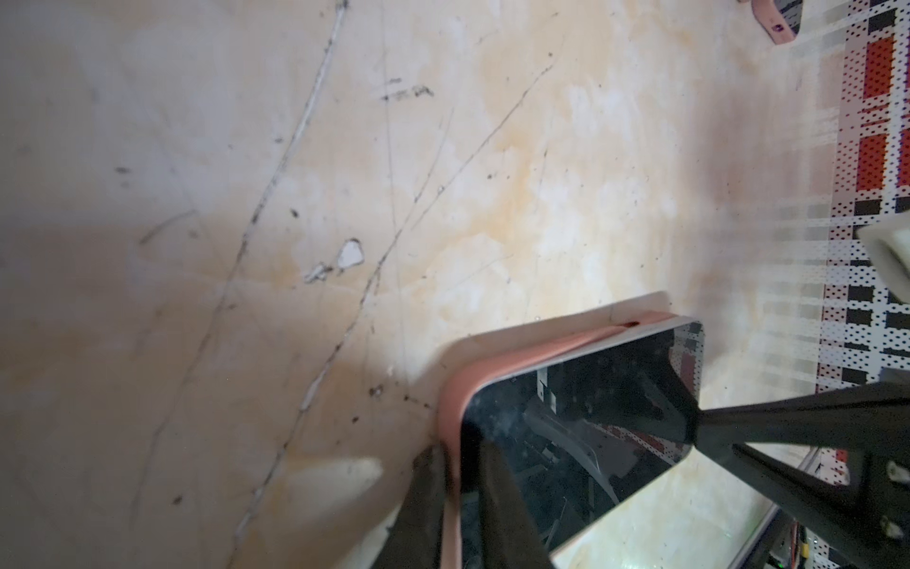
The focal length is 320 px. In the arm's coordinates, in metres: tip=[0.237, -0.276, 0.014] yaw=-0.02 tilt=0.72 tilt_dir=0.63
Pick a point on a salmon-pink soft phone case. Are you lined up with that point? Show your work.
Salmon-pink soft phone case: at (450, 394)
Going straight down, the gripper lands at: (458, 467)
Gap right in the picture ≈ 0.001 m
Gap up in the picture ≈ 0.019 m
Picture right, in the arm's axes = (cos(yaw), sin(yaw)) = (cos(-0.02), sin(-0.02)) = (1.000, -0.020)
Picture up, in the arm's axes = (-sin(yaw), cos(yaw)) = (0.020, 1.000)
Move = gap right × picture right + gap up × picture up = 0.001 × (1.000, -0.020) + 0.019 × (0.020, 1.000) = (0.001, 0.019) m
New position = tip + move = (0.237, -0.276) + (0.001, 0.019) = (0.238, -0.257) m
Distance to move = √(0.001² + 0.019²) = 0.019 m
Lined up (within 0.02 m)? 0.019 < 0.02, so yes
